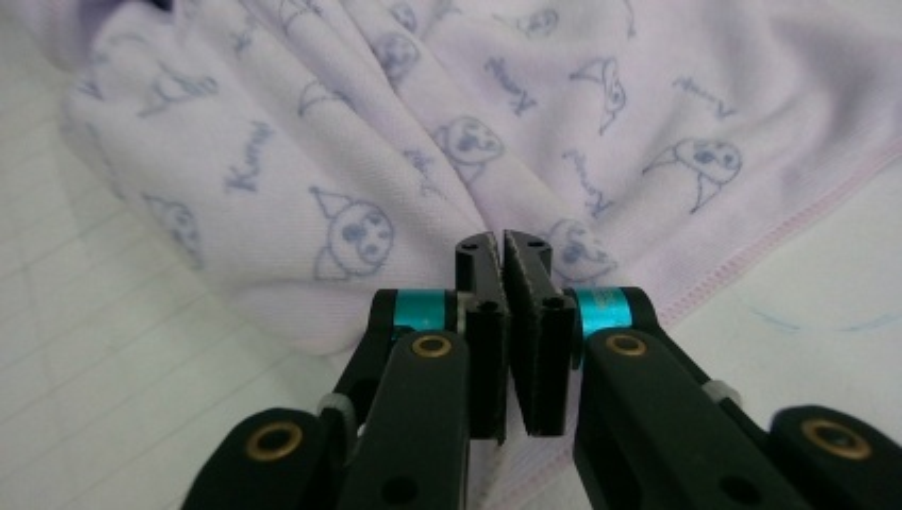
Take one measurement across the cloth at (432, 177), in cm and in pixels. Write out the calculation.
Real span ≈ 26.2 cm
Endpoints: (103, 177), (866, 177)
Apparent span = 866 − 103 = 763 px
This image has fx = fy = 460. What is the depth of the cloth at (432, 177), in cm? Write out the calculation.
Distance from the camera = focal length × real span / apparent span = 460 × 26.2 / 763 = 15.8 cm
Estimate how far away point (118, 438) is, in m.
0.147
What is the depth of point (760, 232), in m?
0.153
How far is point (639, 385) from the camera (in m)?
0.061
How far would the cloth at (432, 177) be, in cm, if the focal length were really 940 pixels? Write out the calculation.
Distance from the camera = focal length × real span / apparent span = 940 × 26.2 / 763 = 32.3 cm
